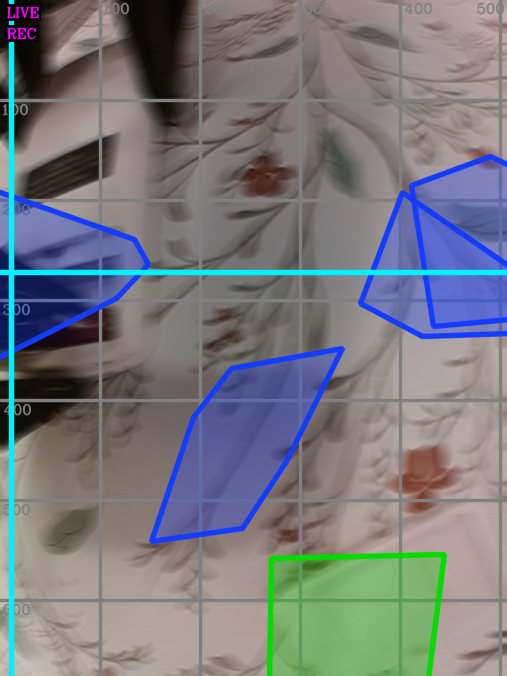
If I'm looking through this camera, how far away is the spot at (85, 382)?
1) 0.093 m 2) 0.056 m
1
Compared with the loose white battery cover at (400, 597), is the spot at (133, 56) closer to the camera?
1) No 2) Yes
1
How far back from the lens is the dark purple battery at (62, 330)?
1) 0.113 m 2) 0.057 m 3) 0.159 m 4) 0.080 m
4
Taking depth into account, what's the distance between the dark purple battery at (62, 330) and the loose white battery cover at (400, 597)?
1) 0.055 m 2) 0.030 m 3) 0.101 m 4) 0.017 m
3
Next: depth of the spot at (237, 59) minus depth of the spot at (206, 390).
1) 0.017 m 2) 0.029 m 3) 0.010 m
2
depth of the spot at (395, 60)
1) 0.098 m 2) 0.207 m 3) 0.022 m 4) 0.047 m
1
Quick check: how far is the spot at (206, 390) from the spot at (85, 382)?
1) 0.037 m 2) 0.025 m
1
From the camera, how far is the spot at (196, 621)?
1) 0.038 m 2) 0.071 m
2
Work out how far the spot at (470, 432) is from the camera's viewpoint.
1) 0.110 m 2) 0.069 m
2
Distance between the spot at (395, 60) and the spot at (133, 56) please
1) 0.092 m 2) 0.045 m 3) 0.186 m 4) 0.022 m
1
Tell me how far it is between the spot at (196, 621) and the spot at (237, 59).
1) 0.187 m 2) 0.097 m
1
